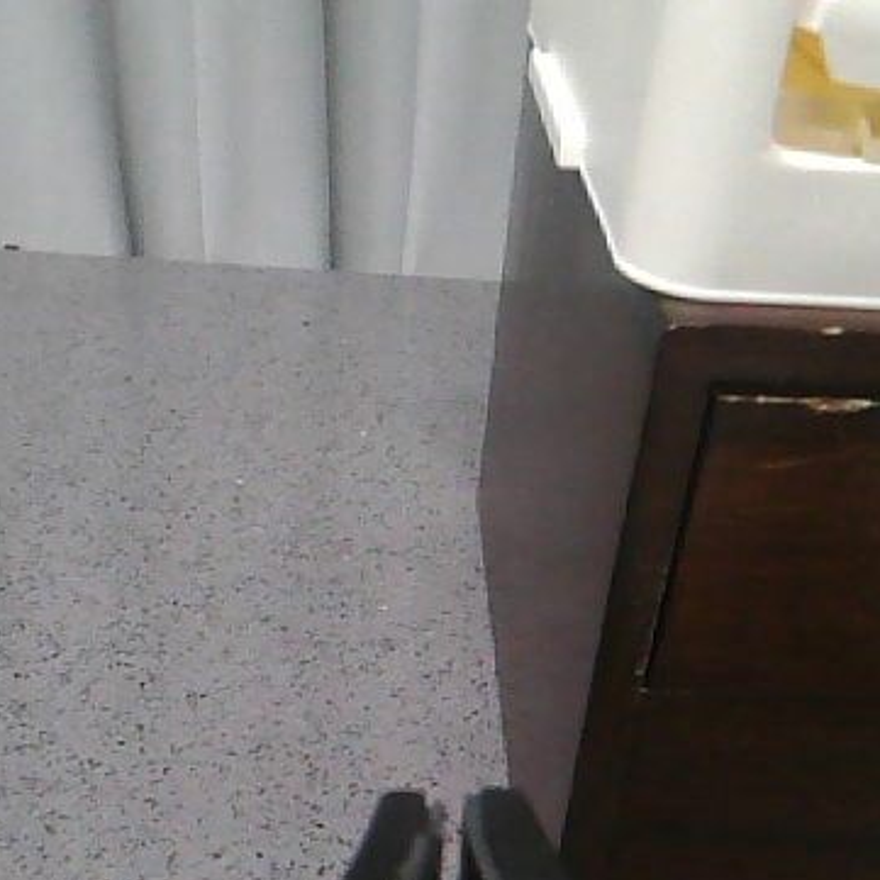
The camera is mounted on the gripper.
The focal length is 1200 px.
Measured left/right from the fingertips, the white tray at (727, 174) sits 0.051 m right.
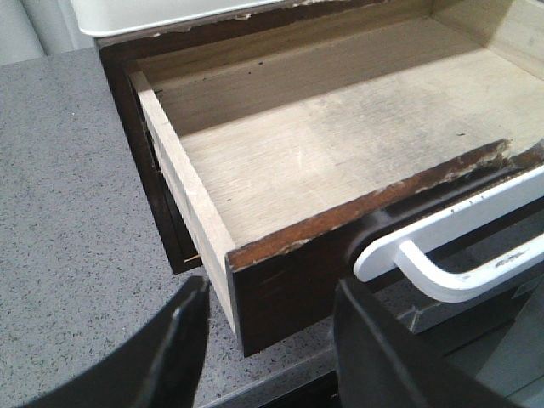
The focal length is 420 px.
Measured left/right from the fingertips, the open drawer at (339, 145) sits 0.053 m right.
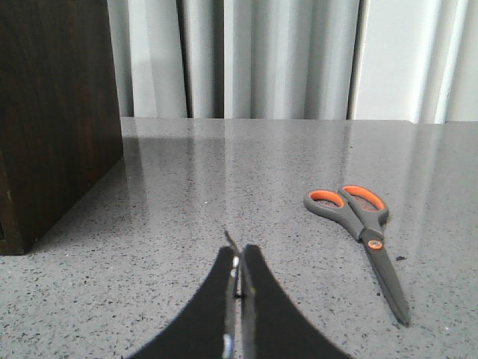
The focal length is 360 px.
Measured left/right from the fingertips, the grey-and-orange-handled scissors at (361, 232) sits 0.105 m right.
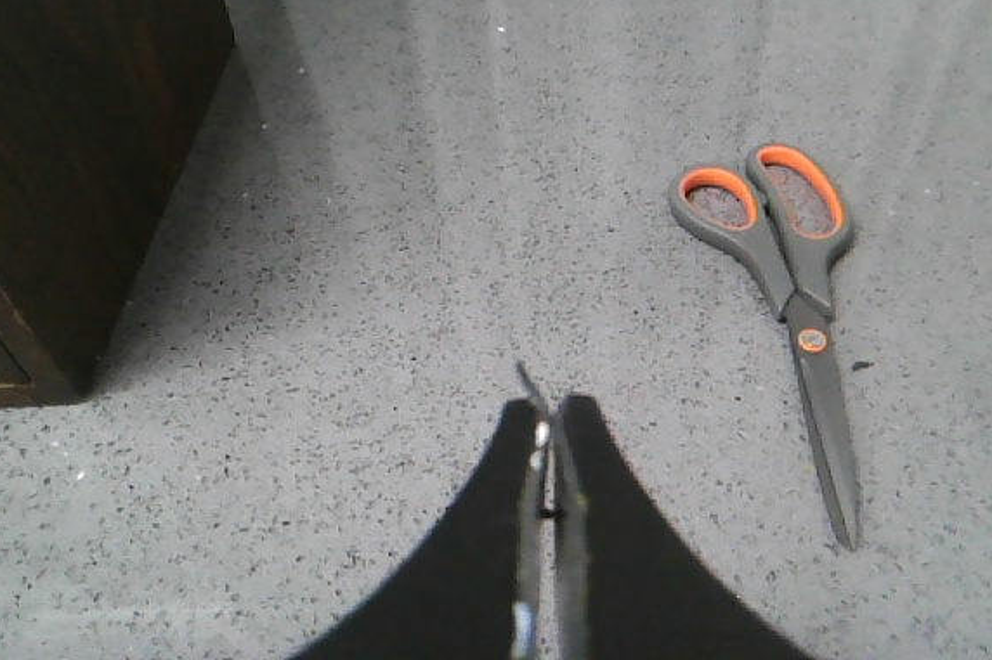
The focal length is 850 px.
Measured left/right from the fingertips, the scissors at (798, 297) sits 0.102 m right.
